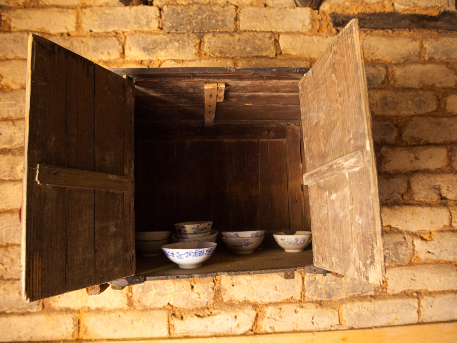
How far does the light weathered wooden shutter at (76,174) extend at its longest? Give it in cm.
The longest visible dimension of the light weathered wooden shutter at (76,174) is 59.7 centimetres.
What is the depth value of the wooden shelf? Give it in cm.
The scene depth at the wooden shelf is 104.4 centimetres.
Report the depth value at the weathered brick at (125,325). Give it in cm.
From the viewpoint of this photo, the weathered brick at (125,325) is 117.6 centimetres away.
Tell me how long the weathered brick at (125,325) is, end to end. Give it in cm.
Tip to tip, the weathered brick at (125,325) measures about 31.9 centimetres.
